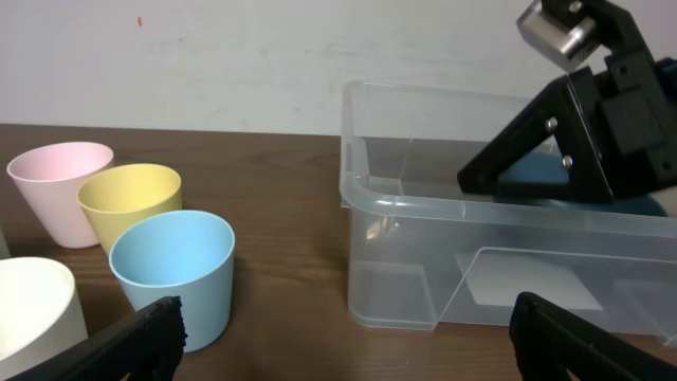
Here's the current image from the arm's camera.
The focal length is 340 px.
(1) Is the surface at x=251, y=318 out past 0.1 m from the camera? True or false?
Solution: true
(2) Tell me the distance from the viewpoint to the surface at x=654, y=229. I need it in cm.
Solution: Maybe 19.4 cm.
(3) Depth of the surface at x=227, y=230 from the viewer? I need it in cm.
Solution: It's roughly 24.6 cm from the lens.
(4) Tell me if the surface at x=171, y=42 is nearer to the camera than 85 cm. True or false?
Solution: true
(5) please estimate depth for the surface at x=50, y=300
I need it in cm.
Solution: I'd say 21.0 cm.
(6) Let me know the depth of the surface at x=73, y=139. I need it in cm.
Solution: It's roughly 52.2 cm from the lens.
